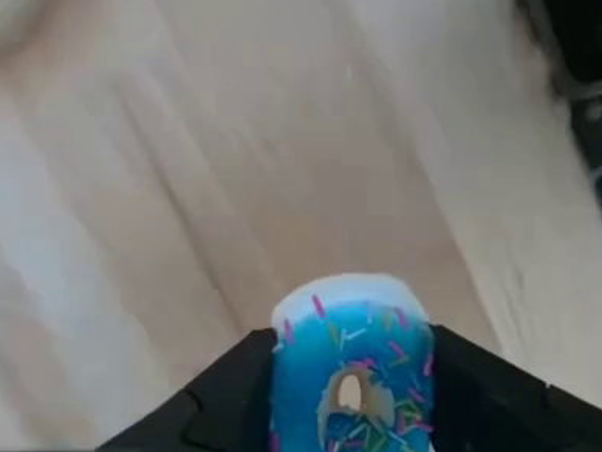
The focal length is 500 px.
- The spot at pixel column 526, row 276 is how far from the camera in inches? No need to be exact.
= 6
- How do the large blue sprinkled donut at column 350, row 418 and the spot at pixel column 299, row 243 compare, which is closer to the camera?
= large blue sprinkled donut at column 350, row 418
- Which lies at a shorter distance from the camera: the spot at pixel column 410, row 325 or the spot at pixel column 335, row 167?
= spot at pixel column 410, row 325
- Where along the depth axis is the spot at pixel column 554, row 172, counting from the camera in inches? No need to be exact.
= 6
